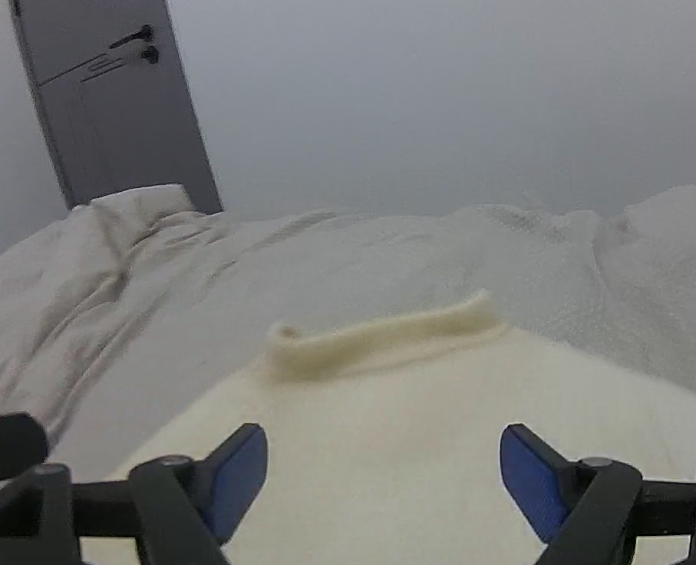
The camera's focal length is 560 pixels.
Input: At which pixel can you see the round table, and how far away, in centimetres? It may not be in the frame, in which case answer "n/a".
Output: n/a
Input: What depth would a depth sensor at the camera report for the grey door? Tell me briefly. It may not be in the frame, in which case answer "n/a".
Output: Somewhere near 157.3 centimetres.
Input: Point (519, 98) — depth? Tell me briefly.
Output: Maybe 104.3 centimetres.
